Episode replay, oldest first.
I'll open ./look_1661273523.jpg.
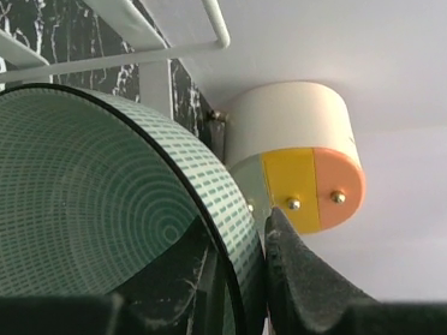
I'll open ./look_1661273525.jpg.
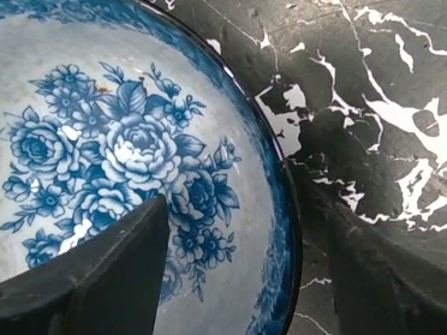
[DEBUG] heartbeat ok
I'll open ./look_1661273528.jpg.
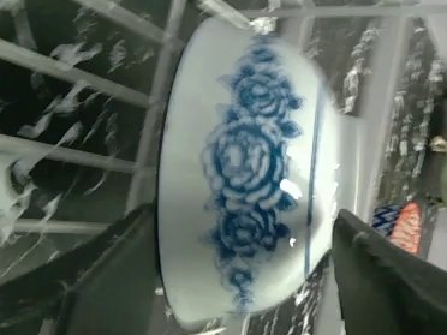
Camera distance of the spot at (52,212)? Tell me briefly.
Somewhere near 8.5 in.
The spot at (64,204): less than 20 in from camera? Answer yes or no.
Yes
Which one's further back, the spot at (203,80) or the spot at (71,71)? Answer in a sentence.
The spot at (71,71) sits farther back.
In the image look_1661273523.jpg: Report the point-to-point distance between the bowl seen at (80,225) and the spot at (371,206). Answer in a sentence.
They're about 34.0 in apart.
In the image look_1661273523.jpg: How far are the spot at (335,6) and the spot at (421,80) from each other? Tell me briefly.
About 11.4 in, straight-line.
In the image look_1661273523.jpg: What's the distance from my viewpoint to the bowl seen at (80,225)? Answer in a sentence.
It's about 6.9 in away.
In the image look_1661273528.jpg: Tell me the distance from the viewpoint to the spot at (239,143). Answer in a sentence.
The camera is 5.0 in from the spot at (239,143).
